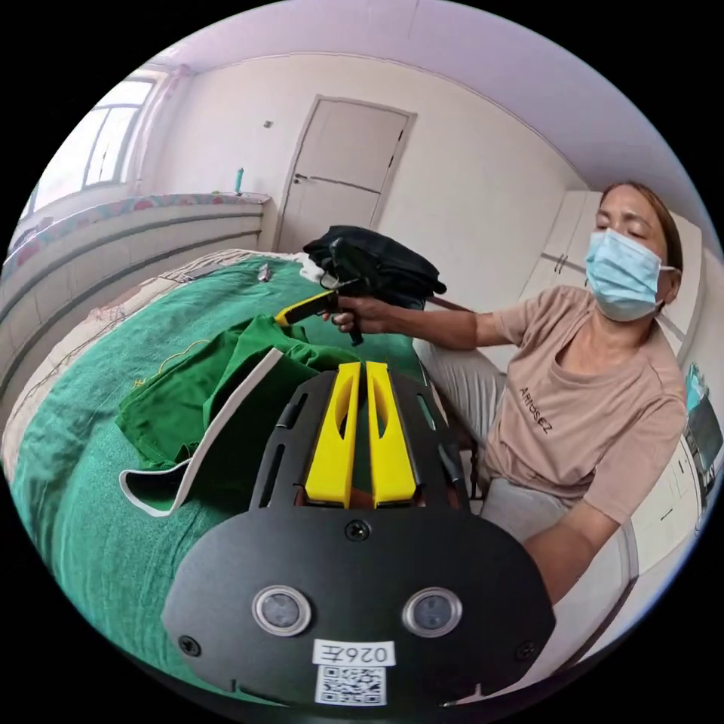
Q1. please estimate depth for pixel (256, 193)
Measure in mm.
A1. 1919

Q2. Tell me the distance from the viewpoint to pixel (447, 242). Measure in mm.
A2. 2406

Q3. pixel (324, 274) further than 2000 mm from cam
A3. No.

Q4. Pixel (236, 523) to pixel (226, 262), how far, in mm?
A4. 1166

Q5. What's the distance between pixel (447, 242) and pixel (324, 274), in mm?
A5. 2375

